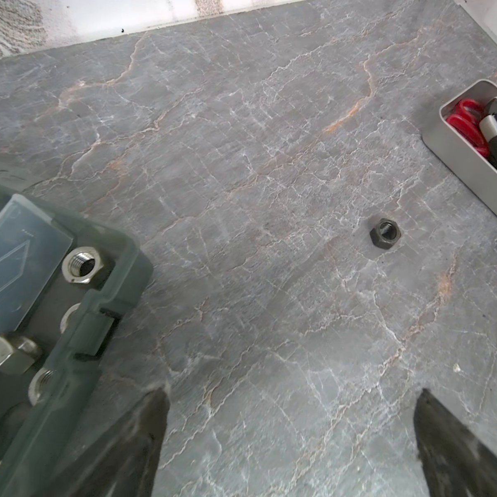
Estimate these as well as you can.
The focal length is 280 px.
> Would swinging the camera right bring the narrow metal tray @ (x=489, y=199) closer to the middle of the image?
yes
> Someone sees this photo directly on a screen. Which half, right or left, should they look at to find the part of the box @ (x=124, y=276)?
left
